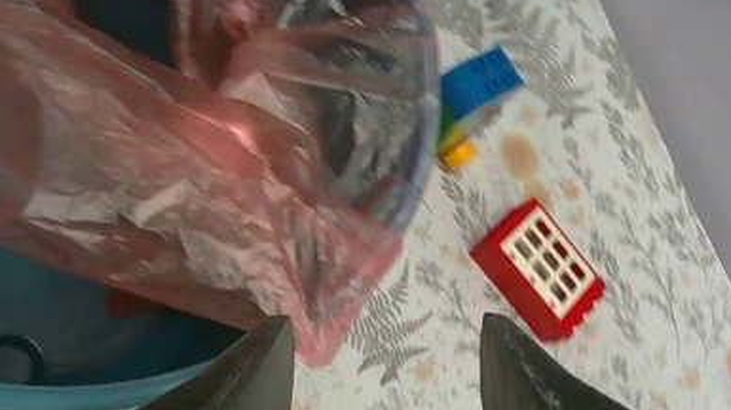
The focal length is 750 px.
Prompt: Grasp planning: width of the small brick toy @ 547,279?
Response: Approximately 70 mm.

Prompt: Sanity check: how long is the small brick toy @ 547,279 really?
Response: Approximately 101 mm.

